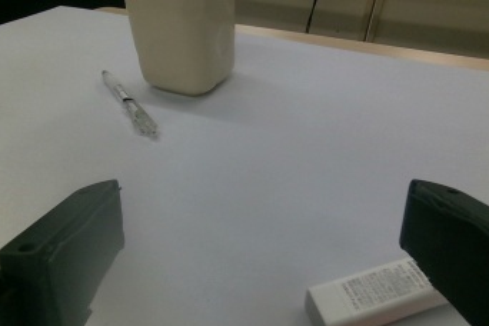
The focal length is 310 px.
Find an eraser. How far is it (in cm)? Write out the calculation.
Pixel: (373, 293)
Endpoints: (364, 271), (383, 324)
Size in pixels = sqrt((383 - 364)^2 + (324 - 271)^2) = 56 px
Physical size: about 2.3 cm
Depth = focal length * physical size / size in pixels = 310 * 2.3 / 56 = 12.7 cm
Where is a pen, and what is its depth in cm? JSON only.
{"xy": [129, 103], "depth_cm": 28.9}
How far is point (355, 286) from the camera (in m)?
0.135
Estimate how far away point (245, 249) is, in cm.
17.4
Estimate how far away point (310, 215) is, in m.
0.192
